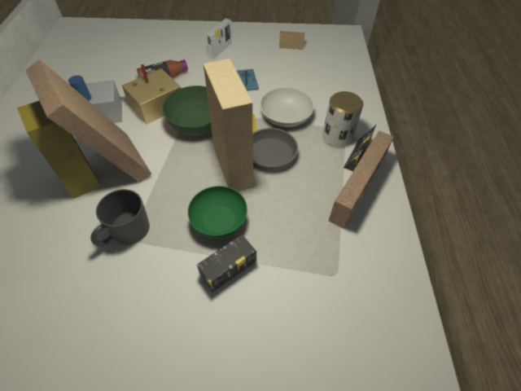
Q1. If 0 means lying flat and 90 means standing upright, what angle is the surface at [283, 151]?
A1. 0°.

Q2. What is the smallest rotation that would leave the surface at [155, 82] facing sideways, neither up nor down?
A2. 90°.

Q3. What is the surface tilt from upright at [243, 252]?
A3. 90°.

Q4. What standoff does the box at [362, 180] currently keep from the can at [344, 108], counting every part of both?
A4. 5.0 centimeters.

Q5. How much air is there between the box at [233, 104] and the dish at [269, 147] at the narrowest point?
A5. 0.9 centimeters.

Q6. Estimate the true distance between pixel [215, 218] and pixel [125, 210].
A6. 17.9 centimeters.

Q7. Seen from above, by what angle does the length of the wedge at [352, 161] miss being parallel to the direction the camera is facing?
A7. 28°.

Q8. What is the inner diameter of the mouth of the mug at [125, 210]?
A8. 7.7 centimeters.

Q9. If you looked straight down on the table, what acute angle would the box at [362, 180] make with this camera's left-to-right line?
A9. 58°.

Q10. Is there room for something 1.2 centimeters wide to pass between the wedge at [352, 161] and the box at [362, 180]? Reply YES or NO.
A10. NO.

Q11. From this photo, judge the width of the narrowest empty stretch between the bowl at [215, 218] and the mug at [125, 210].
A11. 7.7 centimeters.

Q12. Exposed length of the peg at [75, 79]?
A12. 5.2 centimeters.

